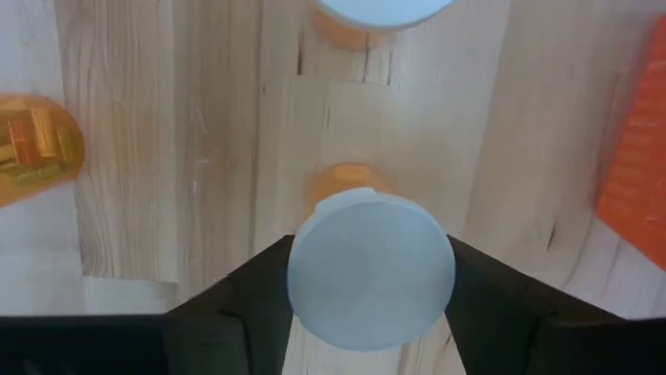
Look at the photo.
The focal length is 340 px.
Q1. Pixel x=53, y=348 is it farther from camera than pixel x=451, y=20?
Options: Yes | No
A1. No

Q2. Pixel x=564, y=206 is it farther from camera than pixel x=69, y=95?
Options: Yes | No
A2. Yes

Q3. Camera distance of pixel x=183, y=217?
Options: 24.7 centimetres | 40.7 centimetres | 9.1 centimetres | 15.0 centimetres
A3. 15.0 centimetres

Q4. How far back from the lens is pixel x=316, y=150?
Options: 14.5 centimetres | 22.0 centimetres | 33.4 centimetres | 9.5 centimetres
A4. 14.5 centimetres

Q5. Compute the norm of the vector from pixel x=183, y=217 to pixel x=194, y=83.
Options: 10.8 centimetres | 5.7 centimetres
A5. 5.7 centimetres

